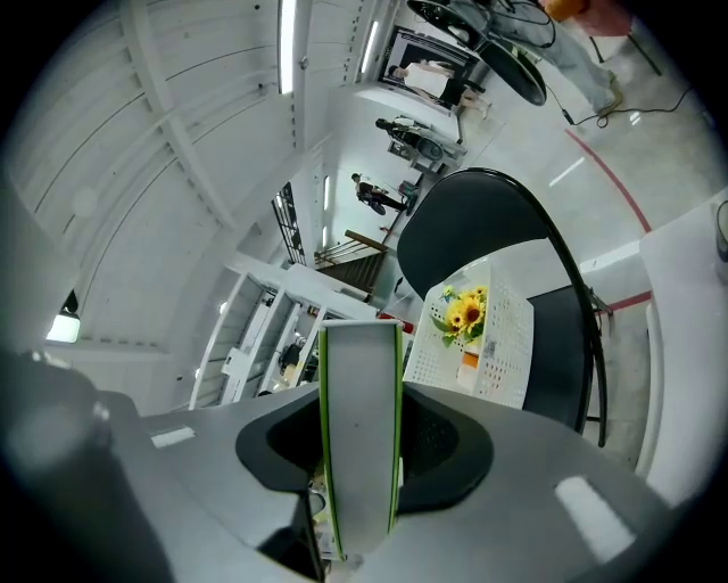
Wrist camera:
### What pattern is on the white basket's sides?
rows of small holes

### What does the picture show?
A fisheye view past a gripper of a white basket holding yellow flowers on a black chair, in a white-walled room with people in the background.

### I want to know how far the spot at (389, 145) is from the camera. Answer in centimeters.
303

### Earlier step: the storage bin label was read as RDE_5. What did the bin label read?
RDE_5

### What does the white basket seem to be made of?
plastic

